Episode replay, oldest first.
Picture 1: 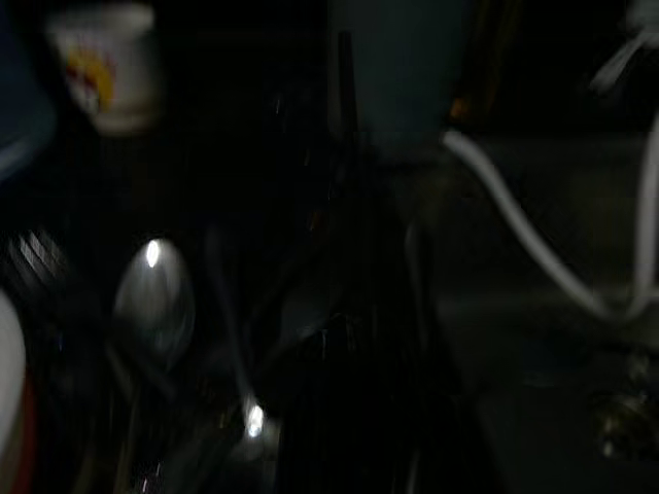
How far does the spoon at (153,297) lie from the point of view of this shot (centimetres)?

About 20.6cm.

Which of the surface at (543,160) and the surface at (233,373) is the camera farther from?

The surface at (543,160).

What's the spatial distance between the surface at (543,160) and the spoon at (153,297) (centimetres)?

About 37.1cm.

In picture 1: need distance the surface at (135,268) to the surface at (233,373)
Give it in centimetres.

About 7.7cm.

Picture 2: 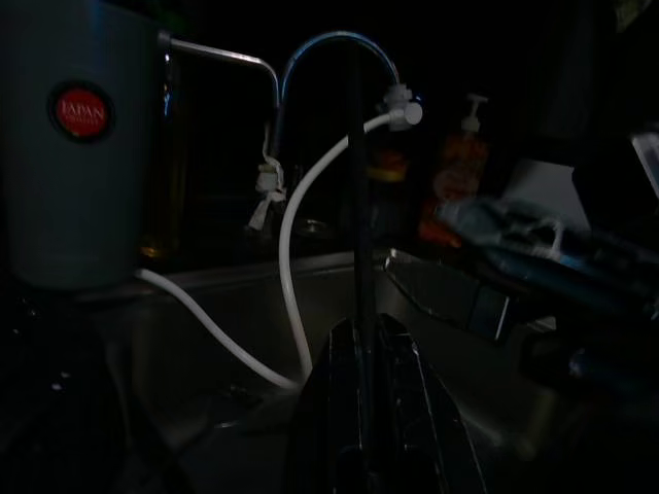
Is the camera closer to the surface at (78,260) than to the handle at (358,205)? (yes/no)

No.

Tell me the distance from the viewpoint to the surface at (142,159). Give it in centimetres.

About 39.0cm.

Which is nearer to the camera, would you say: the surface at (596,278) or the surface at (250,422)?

The surface at (596,278).

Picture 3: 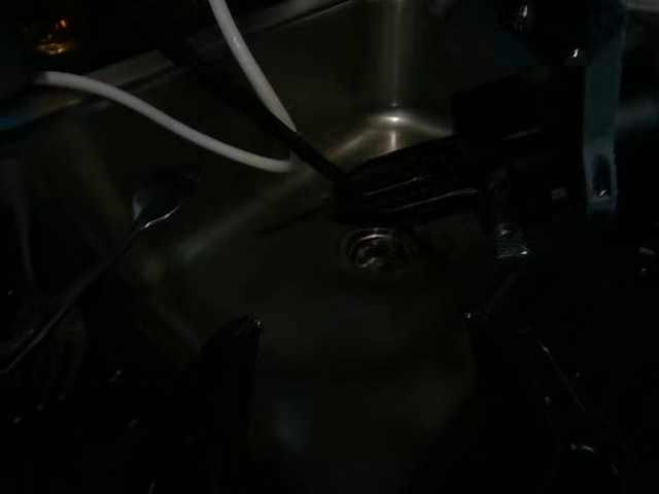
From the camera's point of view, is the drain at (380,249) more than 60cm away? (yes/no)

No.

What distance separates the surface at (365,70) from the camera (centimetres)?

About 56.6cm.

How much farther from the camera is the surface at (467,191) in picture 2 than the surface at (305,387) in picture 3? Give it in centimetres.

38.6cm.

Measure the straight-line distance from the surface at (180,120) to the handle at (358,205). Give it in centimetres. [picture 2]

About 40.3cm.

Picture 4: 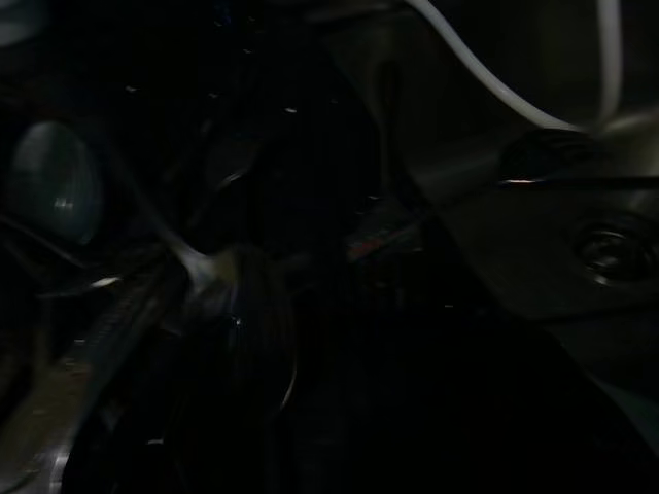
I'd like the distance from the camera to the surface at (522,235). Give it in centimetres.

About 44.7cm.

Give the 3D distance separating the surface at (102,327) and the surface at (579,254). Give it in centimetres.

About 45.2cm.

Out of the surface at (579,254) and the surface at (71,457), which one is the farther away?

The surface at (579,254).

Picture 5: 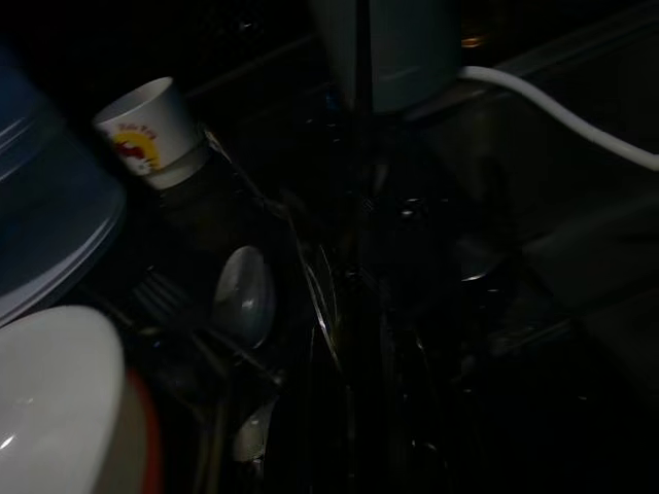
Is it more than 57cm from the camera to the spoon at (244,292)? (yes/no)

No.

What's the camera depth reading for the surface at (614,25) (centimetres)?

About 37.2cm.

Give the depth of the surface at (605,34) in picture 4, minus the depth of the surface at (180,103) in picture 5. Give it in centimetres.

-12.9cm.

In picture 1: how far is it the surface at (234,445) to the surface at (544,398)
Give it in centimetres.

About 39.8cm.

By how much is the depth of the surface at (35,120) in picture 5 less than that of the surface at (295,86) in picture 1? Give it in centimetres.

7.6cm.

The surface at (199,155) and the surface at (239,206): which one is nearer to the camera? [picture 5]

The surface at (239,206).

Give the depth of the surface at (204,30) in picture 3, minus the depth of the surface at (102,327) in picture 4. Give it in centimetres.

30.2cm.

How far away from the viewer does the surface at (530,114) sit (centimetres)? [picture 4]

About 35.6cm.

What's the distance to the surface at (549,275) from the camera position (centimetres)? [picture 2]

About 13.7cm.

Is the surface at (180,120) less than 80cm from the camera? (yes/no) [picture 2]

Yes.

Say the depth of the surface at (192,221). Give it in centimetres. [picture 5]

About 34.9cm.

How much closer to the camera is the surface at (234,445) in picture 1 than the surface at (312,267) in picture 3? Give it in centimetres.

31.0cm.

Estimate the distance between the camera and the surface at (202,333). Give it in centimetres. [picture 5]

About 23.2cm.

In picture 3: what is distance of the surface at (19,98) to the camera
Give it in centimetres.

About 31.6cm.

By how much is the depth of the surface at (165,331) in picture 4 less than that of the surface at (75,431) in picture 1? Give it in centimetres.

6.0cm.

